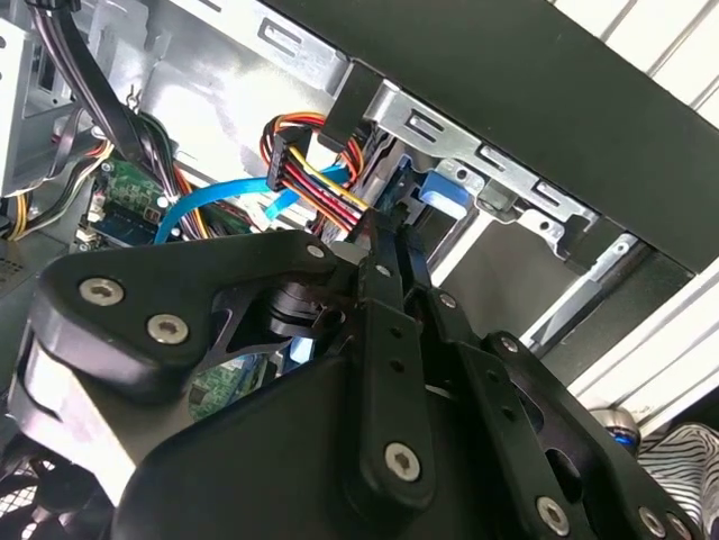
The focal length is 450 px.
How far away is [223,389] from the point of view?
0.405 meters

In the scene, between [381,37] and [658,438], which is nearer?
[381,37]

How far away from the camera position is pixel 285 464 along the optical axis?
0.063 metres

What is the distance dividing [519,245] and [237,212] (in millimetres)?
164

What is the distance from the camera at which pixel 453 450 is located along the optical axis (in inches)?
3.12

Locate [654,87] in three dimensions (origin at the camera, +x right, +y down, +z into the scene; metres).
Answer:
(0.080, -0.048, 0.118)

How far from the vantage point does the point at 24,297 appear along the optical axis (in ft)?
1.020

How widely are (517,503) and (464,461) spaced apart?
13 mm

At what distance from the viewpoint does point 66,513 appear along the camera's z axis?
319 mm

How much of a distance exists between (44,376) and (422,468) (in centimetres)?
6.0

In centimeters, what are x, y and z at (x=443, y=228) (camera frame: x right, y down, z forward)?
(3.2, -1.4, 16.5)

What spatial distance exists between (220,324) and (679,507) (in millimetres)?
97

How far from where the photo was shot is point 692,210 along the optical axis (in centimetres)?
13.5

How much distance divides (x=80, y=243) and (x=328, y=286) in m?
0.308

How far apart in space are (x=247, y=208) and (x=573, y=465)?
21.7 cm

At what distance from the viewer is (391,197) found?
0.163 meters

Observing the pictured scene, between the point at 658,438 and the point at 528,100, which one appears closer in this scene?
the point at 528,100

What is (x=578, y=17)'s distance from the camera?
0.265 metres

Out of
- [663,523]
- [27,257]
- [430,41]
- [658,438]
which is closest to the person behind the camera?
[663,523]

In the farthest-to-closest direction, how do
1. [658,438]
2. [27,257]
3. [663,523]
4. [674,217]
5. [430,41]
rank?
[658,438] → [27,257] → [674,217] → [430,41] → [663,523]

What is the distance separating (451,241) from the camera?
167 mm

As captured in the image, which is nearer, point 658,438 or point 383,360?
point 383,360

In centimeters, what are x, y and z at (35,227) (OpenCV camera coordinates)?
(-23.1, -2.9, 31.7)
